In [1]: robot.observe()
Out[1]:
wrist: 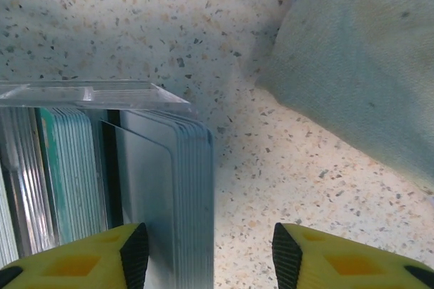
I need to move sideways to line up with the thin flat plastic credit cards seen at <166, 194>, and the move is 1.2 centimetres left.
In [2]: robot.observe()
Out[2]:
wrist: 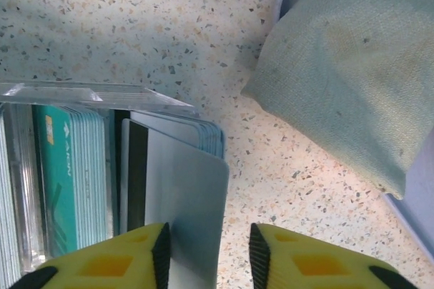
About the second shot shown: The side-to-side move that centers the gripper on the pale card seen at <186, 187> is 0.7 centimetres left.
